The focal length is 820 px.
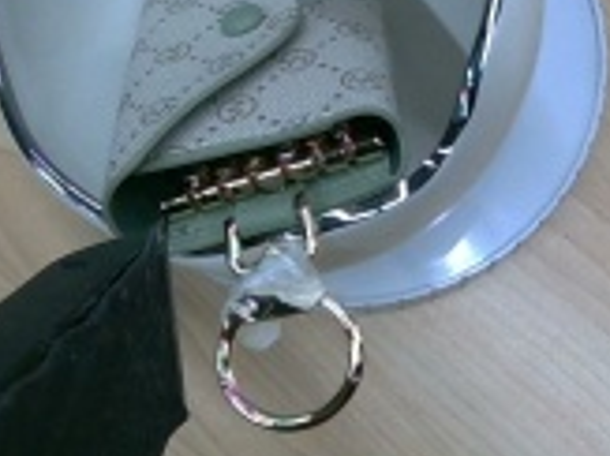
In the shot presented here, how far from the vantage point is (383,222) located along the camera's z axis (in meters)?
0.175

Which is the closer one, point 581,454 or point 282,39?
point 282,39

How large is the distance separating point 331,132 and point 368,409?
108 mm

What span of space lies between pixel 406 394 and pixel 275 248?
9.9cm

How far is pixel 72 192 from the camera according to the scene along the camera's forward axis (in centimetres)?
20.0

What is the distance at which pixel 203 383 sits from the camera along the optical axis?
258mm

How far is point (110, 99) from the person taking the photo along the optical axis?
0.230m

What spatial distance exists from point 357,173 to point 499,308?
3.98 inches

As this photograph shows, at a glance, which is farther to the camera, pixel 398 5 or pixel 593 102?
pixel 593 102

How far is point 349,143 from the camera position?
0.173 metres

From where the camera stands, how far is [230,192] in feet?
0.581

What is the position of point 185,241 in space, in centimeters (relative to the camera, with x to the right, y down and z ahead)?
(-2.4, 0.3, 18.0)

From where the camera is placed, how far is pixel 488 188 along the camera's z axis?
247 mm

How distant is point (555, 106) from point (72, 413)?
208 mm

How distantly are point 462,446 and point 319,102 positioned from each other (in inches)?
4.98

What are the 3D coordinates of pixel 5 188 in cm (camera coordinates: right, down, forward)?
(-9.1, -1.3, 27.8)

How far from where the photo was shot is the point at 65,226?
273mm

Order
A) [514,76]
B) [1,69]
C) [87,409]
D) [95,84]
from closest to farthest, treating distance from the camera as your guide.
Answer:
[87,409], [514,76], [1,69], [95,84]

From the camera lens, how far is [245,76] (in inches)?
7.29

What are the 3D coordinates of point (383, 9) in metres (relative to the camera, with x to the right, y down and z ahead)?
(0.022, -0.059, 0.218)

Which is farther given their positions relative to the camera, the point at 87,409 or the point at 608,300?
the point at 608,300

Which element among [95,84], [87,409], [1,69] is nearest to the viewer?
[87,409]

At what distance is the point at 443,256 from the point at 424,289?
0.039ft
